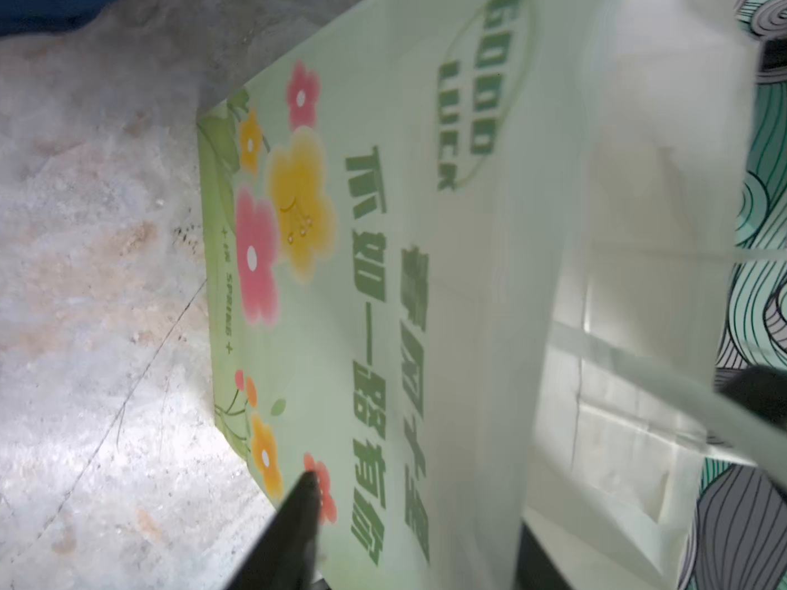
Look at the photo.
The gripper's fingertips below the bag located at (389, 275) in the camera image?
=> yes
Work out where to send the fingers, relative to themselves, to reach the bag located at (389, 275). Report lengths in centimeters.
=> left by 0.1cm, up by 3.8cm, forward by 3.6cm
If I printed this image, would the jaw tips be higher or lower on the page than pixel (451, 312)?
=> lower
